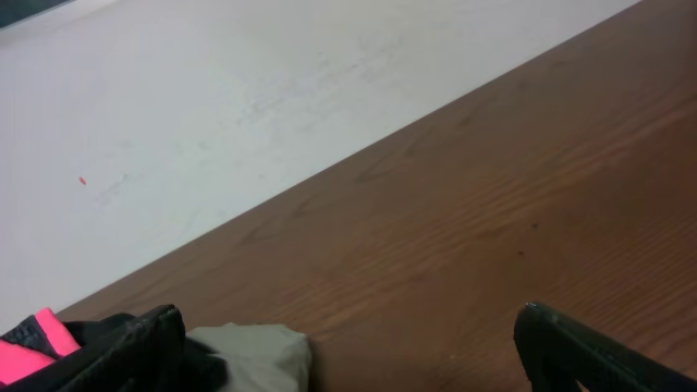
> the depth at point (573,182)?
A: 27 inches
B: 52 inches
C: 14 inches
C
> For the log: distance between point (573,182) and point (572,96)?
A: 9 inches
B: 19 inches
A
> depth check: point (204,105) vs point (90,333), which is farther
A: point (204,105)
B: point (90,333)
A
> distance from camera to point (588,136)?
A: 11 inches
B: 7 inches
C: 16 inches
C
> Roughly how far is point (134,221) from point (588,136) in the actual scene?
A: 6 inches
B: 10 inches
C: 26 inches
D: 16 inches
C
> Depth reading at point (134,221)?
A: 22 inches
B: 11 inches
A
> What's the as-the-crow-flies distance from point (46,288) to point (90,333)?
A: 9 inches
B: 34 inches
C: 66 inches
D: 17 inches
D
> Along the viewing direction, how far away is point (572,96)?
A: 34 inches
B: 20 inches
C: 12 inches
D: 7 inches
B
